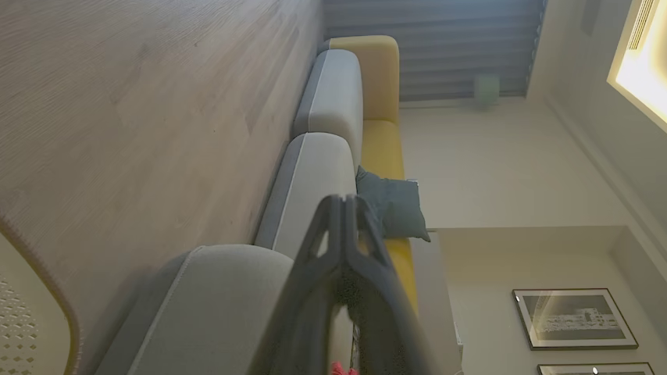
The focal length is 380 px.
Need depth of the surface at (224,158) from the camera. I need it in feet.
3.9
I'd like the distance from the camera to the surface at (610,109). I need it in feet.
9.0
When you look at this picture and think about how far things are from the camera, which would you say is nearer, the surface at (272,41) or the surface at (426,133)?
surface at (272,41)
Distance, the surface at (224,158) to the surface at (272,41) (feet)?
2.5
Estimate the real-world distance between the surface at (426,133) and the surface at (476,273). I need it in feet.
4.4
For the log: distance between the surface at (440,187) and the surface at (135,12) (feet)?
7.9
